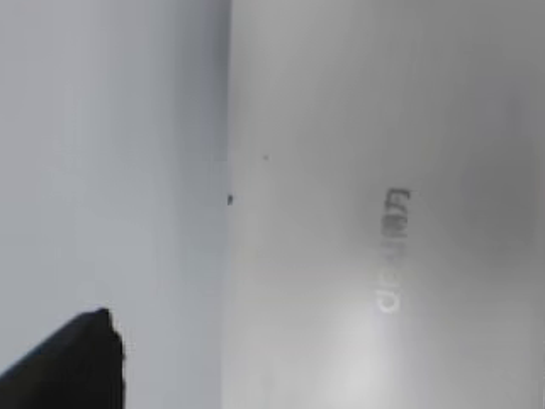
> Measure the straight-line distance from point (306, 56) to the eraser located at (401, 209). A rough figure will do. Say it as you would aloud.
three centimetres
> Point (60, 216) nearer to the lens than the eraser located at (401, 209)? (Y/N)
N
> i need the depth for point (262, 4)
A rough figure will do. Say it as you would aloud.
fifteen centimetres
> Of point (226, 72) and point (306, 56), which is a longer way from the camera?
point (226, 72)
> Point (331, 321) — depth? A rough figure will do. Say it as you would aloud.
fifteen centimetres
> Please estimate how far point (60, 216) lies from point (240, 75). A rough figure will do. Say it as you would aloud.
seven centimetres
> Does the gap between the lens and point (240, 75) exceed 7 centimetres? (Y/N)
Y
